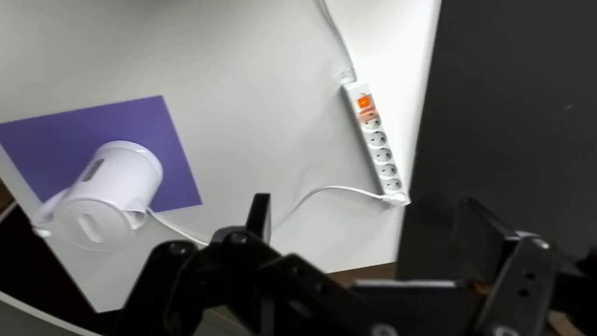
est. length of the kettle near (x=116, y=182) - 21.6 cm
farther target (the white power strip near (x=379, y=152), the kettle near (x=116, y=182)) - The white power strip
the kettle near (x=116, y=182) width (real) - 12.9 cm
